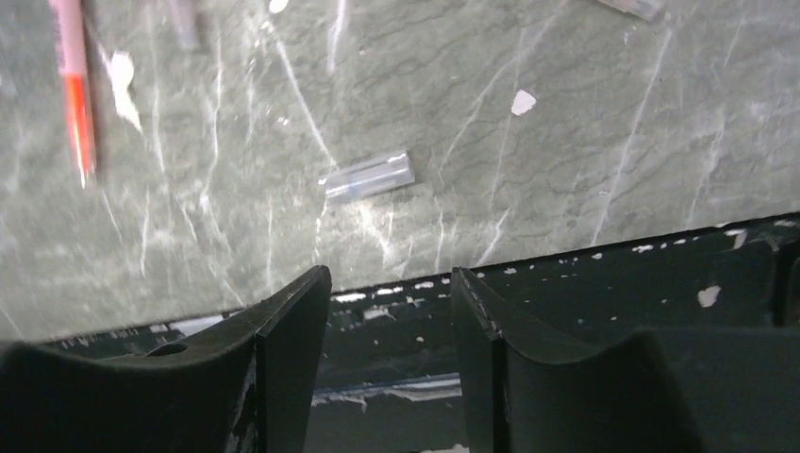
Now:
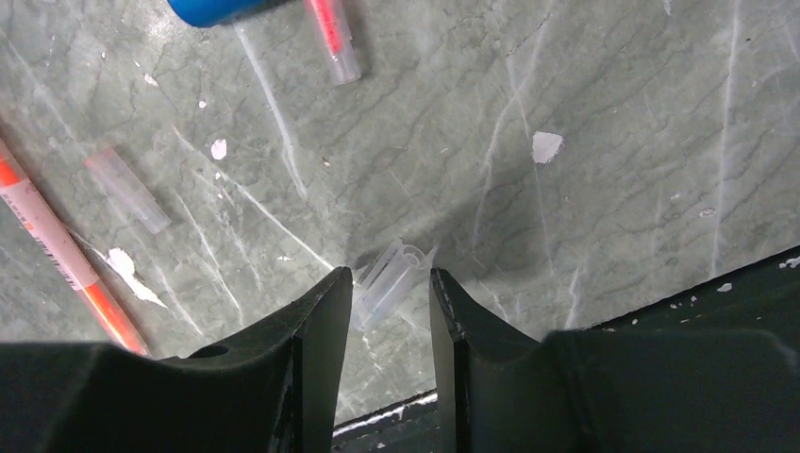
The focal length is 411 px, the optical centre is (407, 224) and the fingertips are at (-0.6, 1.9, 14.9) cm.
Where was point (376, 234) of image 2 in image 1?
[373, 126]
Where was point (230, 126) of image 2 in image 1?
out of view
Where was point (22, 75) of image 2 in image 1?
out of view
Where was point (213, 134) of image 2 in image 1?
out of view
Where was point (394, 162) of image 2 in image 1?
[414, 72]
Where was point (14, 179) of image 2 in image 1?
out of view
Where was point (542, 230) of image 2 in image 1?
[496, 168]
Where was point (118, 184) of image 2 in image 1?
out of view
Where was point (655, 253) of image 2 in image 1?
[563, 213]
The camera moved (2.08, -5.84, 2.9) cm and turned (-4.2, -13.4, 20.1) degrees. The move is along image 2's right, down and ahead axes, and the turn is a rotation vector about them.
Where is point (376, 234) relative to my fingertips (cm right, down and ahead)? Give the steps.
Match in image 1: (373, 126)
Lens distortion: small
With the camera's turn undone = (373, 126) rotated by (4.2, 13.4, -20.1) degrees = (430, 95)
Shift in y = 95 - 234 = -139 px
Pixels from centre = 95 - 224 = -129 px
Depth = (focal length * move down - pixels from centre * move ahead) / shift = (411 * (-5.84) - (-129) * 2.9) / (-139) = (-2400.24 - (-374.1)) / (-139) = -2026.14 / (-139) = 14.6 cm
Right of the camera = (x - centre x) * depth / focal length = (376 - 407) * 14.6 / 411 = -1.1 cm
Down from the camera = (y - centre y) * depth / focal length = (234 - 224) * 14.6 / 411 = 0.4 cm
Offset = (right, down, depth) - fingertips = (-1.1, 0.4, 14.6) - (-0.6, 1.9, 14.9) = (-0.5, -1.5, -0.3) cm
If I closed now, would that point be between the fingertips? maybe
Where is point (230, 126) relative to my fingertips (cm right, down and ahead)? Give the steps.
Match in image 1: out of view, so can't triangulate
Depth ~ 13.4 cm
Right of the camera = (x - centre x) * depth / focal length = (230 - 407) * 13.4 / 411 = -5.8 cm
Down from the camera = (y - centre y) * depth / focal length = (126 - 224) * 13.4 / 411 = -3.2 cm
Offset = (right, down, depth) - fingertips = (-5.8, -3.2, 13.4) - (-0.6, 1.9, 14.9) = (-5.2, -5.1, -1.5) cm
If I closed now, would that point be between the fingertips? no
